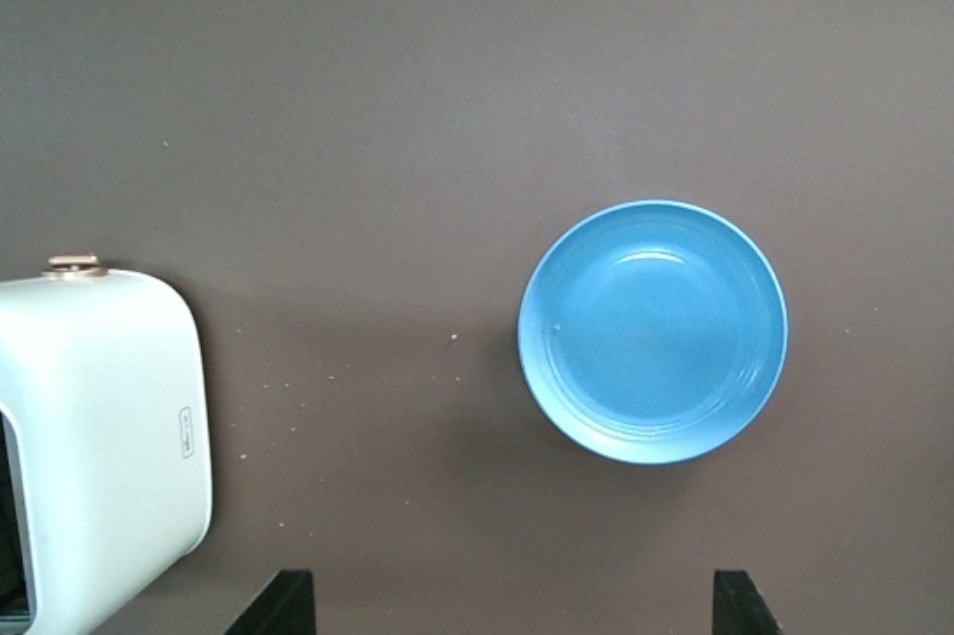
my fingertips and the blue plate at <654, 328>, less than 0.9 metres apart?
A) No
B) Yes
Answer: B
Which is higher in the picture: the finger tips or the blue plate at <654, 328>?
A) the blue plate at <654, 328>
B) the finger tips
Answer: A
